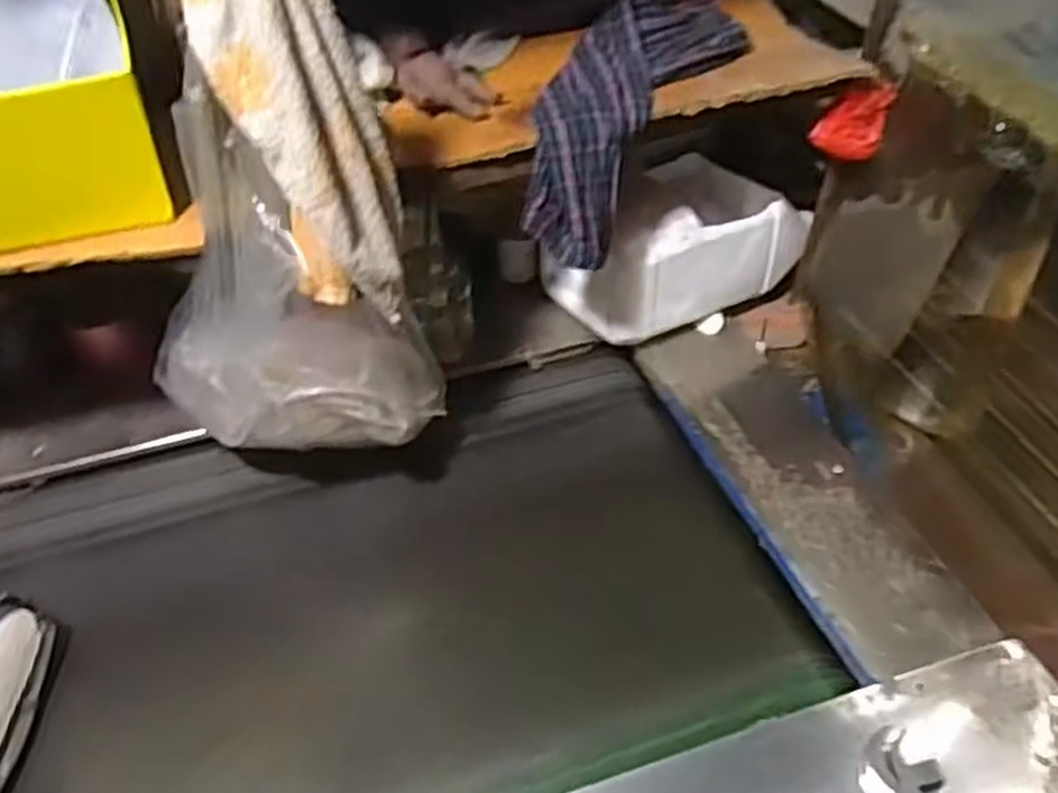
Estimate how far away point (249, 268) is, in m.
0.64
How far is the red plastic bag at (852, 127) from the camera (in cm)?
81.7
